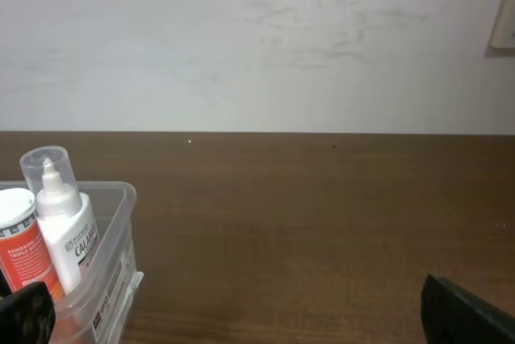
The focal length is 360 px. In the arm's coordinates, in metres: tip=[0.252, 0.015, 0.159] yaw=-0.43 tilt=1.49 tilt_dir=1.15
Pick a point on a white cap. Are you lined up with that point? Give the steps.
White cap: pixel (59, 203)
Where the gripper would land, going straight down: below the picture
Offset right in the picture ≈ -0.106 m
Offset up in the picture ≈ 0.119 m
Picture right, in the arm's axes = (cos(yaw), sin(yaw)) = (cos(-0.43), sin(-0.43)) = (0.909, -0.417)
Picture up, in the arm's axes = (-sin(yaw), cos(yaw)) = (0.417, 0.909)
Move = offset right · picture right + offset up · picture up = -0.106 · (0.909, -0.417) + 0.119 · (0.417, 0.909) = (-0.047, 0.152) m
Target = tip + move = (0.252, 0.015) + (-0.047, 0.152) = (0.205, 0.167) m
Distance to move = √((-0.047)² + 0.152²) = 0.159 m
Lined up (within 0.02 m)? 0.159 ≥ 0.02, so no
